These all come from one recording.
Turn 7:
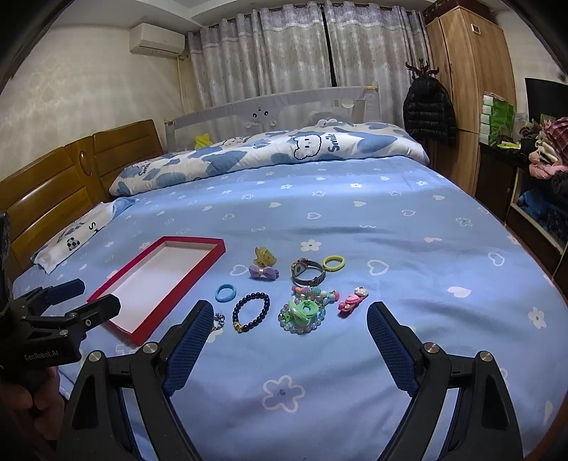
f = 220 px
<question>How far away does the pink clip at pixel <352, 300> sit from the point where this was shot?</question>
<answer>Approximately 10.9 in.</answer>
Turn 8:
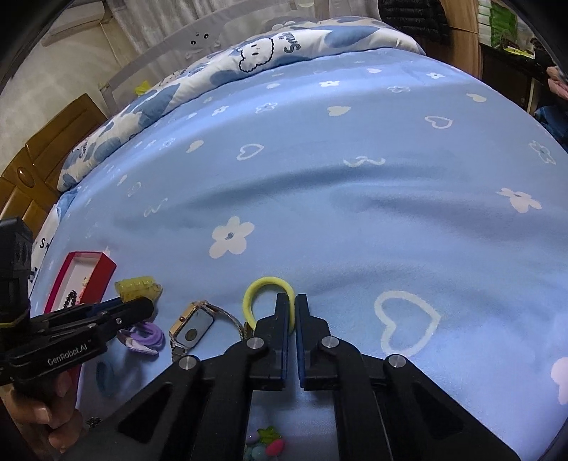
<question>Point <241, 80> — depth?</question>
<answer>Approximately 24.0 in.</answer>
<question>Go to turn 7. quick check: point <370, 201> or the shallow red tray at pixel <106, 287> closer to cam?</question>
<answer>The shallow red tray at pixel <106, 287>.</answer>
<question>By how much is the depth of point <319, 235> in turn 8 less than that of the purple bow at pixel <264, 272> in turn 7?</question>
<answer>8.2 in.</answer>
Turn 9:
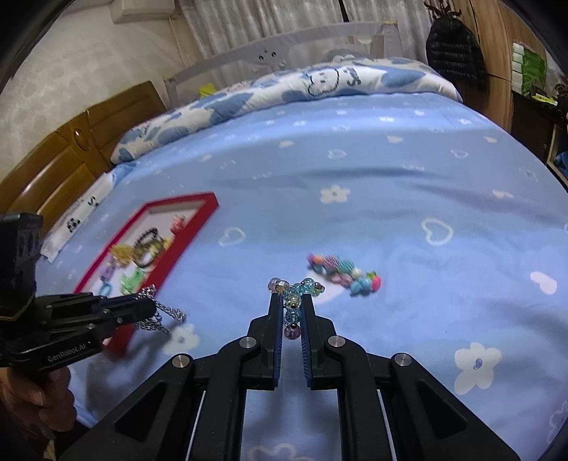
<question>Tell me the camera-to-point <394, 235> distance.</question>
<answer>Approximately 8.3 in.</answer>
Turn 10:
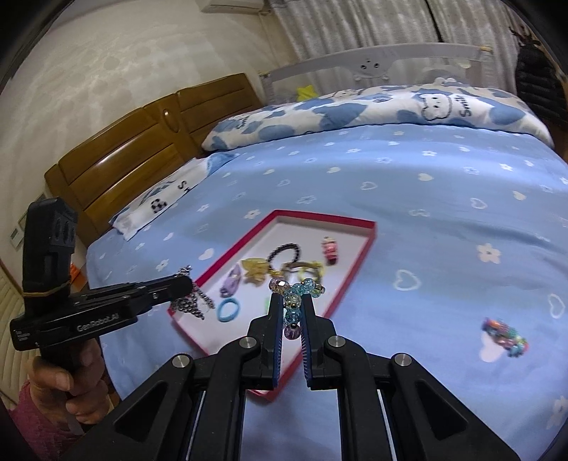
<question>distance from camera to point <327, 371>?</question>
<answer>Approximately 2.6 in.</answer>
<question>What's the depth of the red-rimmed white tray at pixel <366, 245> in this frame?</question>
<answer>Approximately 11.4 in.</answer>
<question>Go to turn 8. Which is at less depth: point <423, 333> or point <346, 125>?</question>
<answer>Point <423, 333>.</answer>
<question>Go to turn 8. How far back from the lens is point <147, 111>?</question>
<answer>Approximately 26.2 in.</answer>
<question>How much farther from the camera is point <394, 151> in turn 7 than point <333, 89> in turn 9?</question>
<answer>9.4 in.</answer>
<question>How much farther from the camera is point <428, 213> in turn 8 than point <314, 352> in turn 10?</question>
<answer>2.3 in.</answer>
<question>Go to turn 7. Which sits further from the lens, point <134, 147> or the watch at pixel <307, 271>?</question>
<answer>Point <134, 147>.</answer>
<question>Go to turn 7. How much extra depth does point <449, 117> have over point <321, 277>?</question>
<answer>Approximately 39.0 in.</answer>
